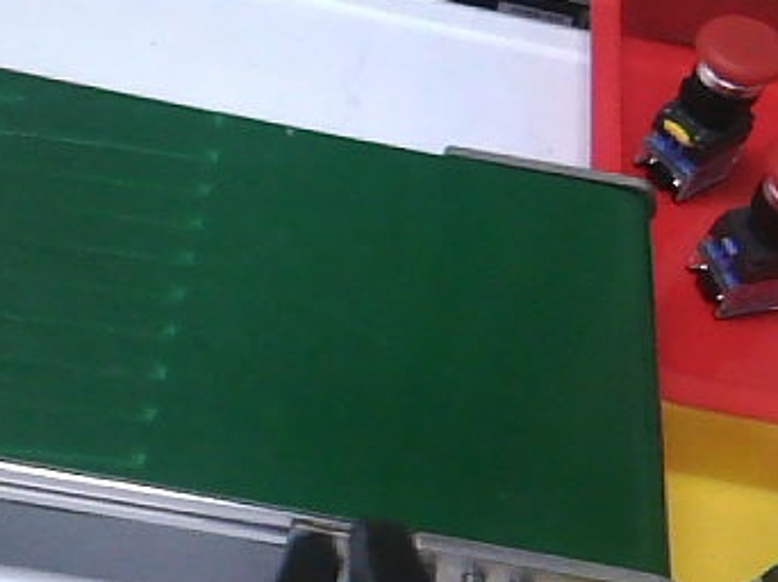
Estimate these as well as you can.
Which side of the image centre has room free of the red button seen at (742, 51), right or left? left
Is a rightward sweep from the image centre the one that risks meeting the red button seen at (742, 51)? yes
